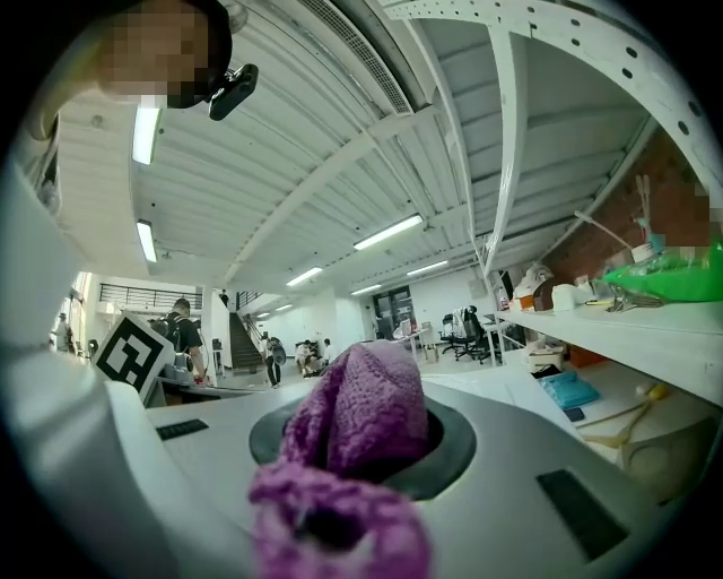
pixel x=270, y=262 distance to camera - 3.6 m
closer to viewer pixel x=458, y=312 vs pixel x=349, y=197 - pixel x=349, y=197
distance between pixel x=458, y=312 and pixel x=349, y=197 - 3.5 m
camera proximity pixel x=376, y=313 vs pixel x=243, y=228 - pixel x=243, y=228
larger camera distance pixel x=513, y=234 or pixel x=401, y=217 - pixel x=401, y=217
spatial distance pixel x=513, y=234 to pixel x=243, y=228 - 3.4 m
